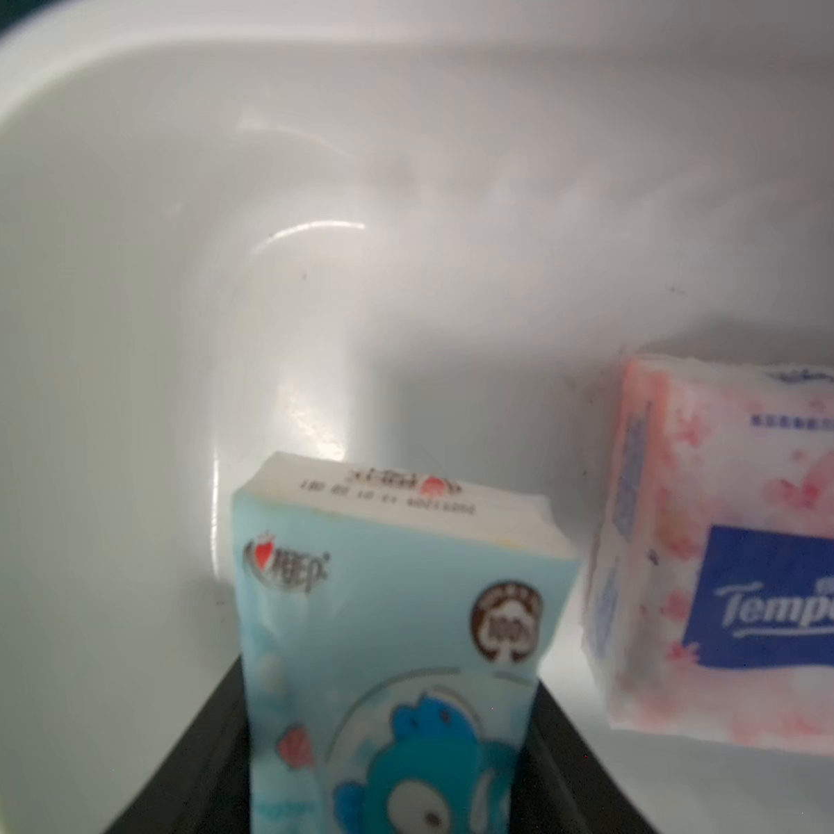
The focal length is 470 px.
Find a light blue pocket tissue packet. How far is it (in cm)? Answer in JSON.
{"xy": [381, 598], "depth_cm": 6.3}
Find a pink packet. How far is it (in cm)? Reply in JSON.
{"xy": [769, 562], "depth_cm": 9.0}
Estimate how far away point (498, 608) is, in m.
0.062
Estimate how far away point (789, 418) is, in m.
0.083
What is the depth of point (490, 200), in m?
0.102
